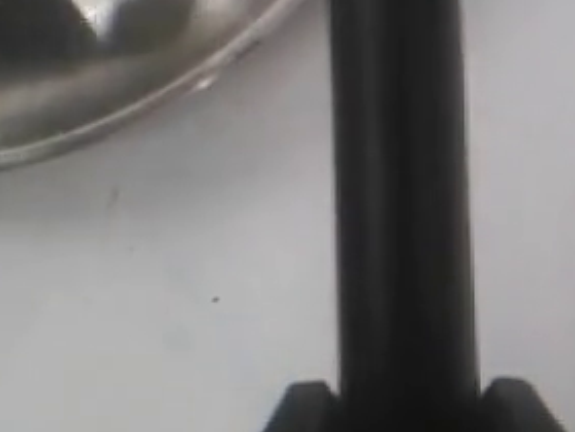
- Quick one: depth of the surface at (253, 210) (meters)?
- 0.246 meters
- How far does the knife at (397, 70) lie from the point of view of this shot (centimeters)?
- 10.6 centimeters
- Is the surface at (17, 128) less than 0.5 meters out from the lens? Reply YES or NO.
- YES
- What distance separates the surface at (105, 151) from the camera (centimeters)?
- 25.0 centimeters
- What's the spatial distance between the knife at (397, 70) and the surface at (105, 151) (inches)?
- 6.0 inches
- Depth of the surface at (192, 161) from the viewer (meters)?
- 0.247 meters
